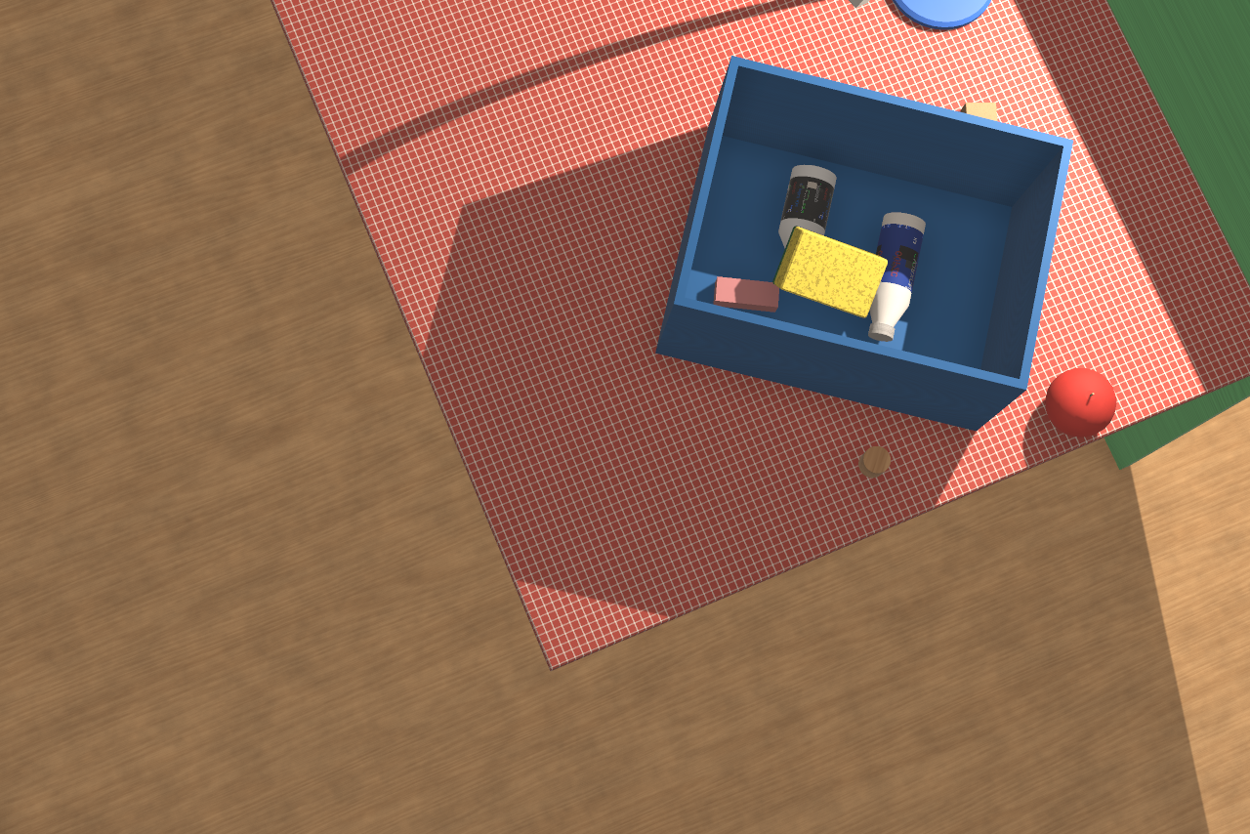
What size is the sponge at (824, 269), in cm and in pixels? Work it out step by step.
Physical span: about 12.2 cm
Opposite edges: (783, 255), (876, 288)
Span in the image = sqrt((876 - 783)^2 + (288 - 255)^2) = 99 px
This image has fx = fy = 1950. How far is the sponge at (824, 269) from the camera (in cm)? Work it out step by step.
Distance = focal length * physical span / span in the image = 1950 * 12.2 / 99 = 240.3 cm
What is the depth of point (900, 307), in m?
2.343
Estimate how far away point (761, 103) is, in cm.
229.3
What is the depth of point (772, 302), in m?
2.352
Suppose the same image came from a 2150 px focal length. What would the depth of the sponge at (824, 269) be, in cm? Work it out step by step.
Distance = focal length * physical span / span in the image = 2150 * 12.2 / 99 = 264.9 cm
